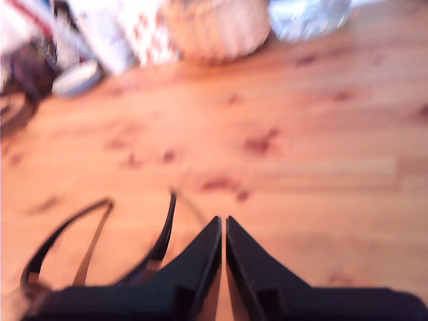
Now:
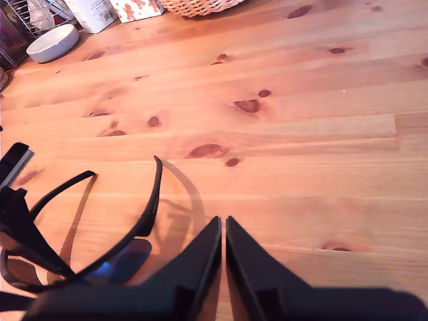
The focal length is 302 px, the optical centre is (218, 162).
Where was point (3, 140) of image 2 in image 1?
[25, 168]
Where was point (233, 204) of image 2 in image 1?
hidden
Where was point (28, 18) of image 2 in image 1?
[55, 57]
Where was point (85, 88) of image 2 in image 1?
[106, 123]
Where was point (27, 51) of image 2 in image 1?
[52, 87]
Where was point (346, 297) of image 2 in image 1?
on the gripper
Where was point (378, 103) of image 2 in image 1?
[379, 147]
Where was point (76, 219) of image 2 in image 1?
[91, 246]
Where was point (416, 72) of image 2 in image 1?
[414, 120]
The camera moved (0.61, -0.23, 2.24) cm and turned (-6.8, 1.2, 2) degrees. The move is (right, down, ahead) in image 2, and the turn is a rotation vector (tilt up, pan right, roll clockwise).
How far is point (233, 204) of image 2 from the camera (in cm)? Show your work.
Same point in image 1: hidden, so can't triangulate
Depth ≈ 28.3 cm
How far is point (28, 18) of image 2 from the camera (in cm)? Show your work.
Same point in image 1: (55, 57)
Lens distortion: small
Without the rotation = (55, 57) rotated by (6.8, -1.2, -2) degrees = (34, 20)
Shift in x = 34 − 28 = 6 px, too small to triangulate
Depth ≈ 83.2 cm
